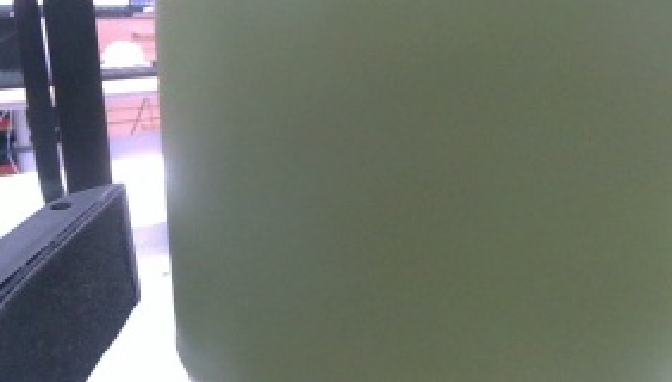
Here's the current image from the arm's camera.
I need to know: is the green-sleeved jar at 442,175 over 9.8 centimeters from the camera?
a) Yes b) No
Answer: b
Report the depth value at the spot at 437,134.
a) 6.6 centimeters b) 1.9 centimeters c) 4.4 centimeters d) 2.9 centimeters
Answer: c
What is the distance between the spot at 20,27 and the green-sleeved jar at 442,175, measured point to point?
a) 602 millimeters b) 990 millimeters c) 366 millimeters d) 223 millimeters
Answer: c
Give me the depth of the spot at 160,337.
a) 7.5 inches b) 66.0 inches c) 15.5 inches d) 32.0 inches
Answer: a
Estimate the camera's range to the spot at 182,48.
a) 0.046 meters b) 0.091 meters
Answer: a
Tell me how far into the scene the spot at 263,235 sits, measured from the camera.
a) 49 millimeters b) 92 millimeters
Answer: a
